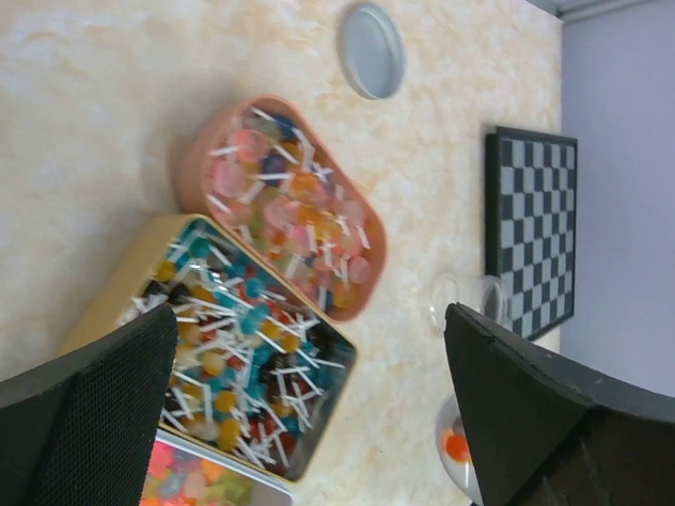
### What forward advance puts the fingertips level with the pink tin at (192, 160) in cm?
15.2

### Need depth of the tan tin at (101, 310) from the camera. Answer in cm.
25.8

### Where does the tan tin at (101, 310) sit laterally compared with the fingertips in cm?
11.7 to the left

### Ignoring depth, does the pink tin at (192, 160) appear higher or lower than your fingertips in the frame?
higher

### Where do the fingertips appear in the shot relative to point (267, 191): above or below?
below

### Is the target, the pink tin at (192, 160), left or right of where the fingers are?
left

